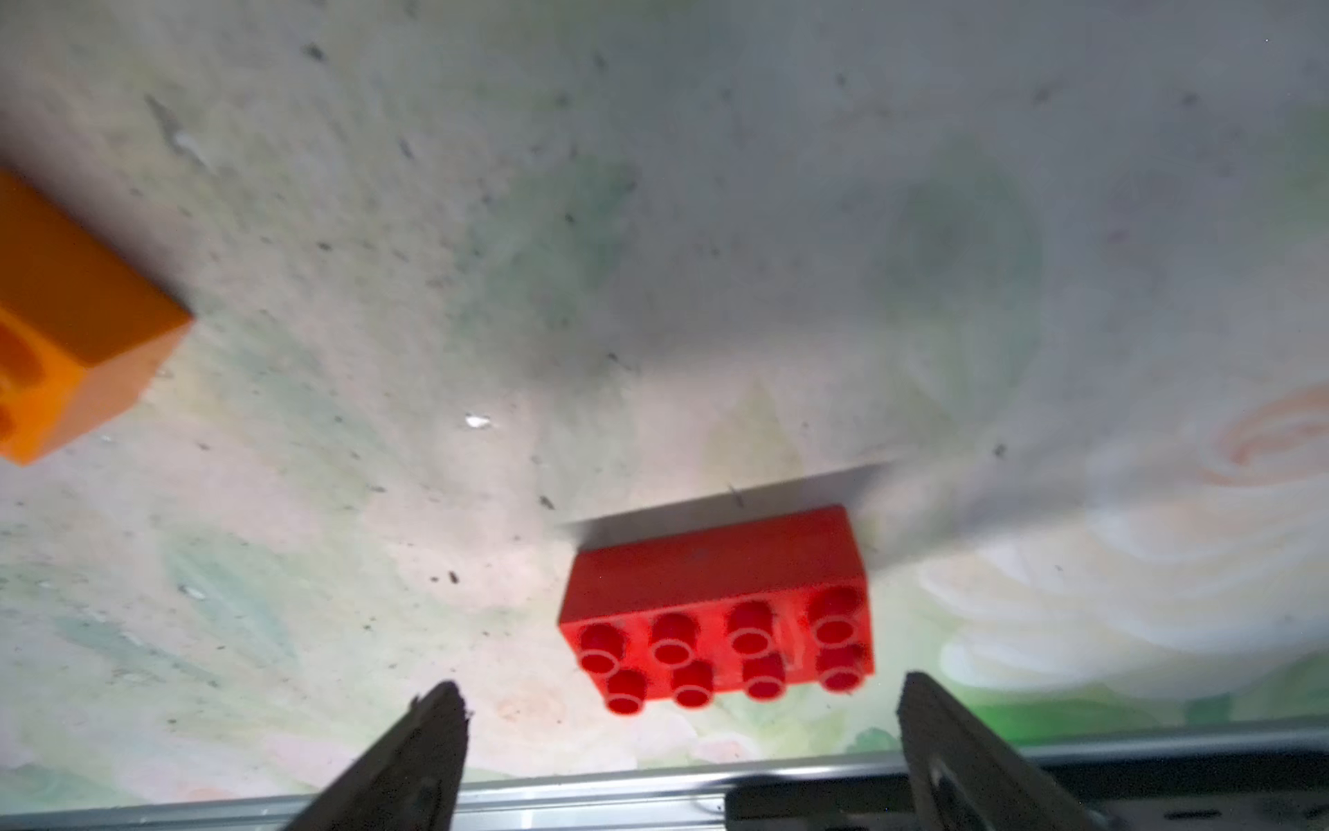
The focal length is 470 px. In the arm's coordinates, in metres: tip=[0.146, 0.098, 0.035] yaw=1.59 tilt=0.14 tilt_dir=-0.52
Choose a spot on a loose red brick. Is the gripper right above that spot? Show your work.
Loose red brick: at (719, 612)
Going straight down, the gripper lands at: (676, 673)
Error right in the image ≈ 0.008 m
Error up in the image ≈ 0.015 m
Image right, in the arm's axes = (cos(yaw), sin(yaw)) = (cos(1.59), sin(1.59)) = (-0.019, 1.000)
Image up, in the arm's axes = (-sin(yaw), cos(yaw)) = (-1.000, -0.019)
Move = error right × image right + error up × image up = 0.008 × (-0.019, 1.000) + 0.015 × (-1.000, -0.019) = (-0.015, 0.008) m
Target = tip + move = (0.146, 0.098) + (-0.015, 0.008) = (0.131, 0.106) m
Distance to move = √((-0.015)² + 0.008²) = 0.017 m
Lined up (within 0.02 m)? 0.017 < 0.02, so yes
